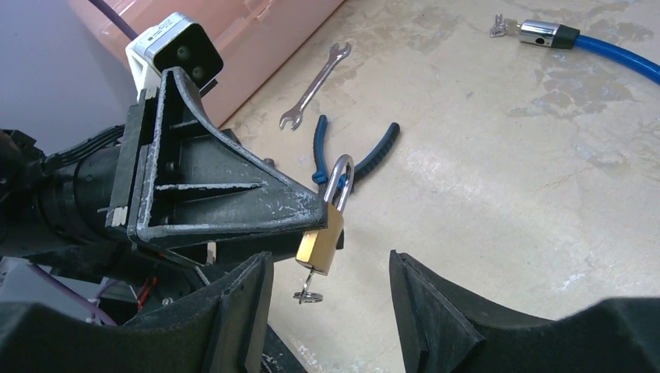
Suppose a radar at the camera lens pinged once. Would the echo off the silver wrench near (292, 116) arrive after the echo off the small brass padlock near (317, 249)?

yes

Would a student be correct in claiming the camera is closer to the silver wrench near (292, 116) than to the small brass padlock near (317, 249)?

no

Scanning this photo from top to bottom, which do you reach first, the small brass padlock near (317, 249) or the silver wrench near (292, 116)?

the silver wrench

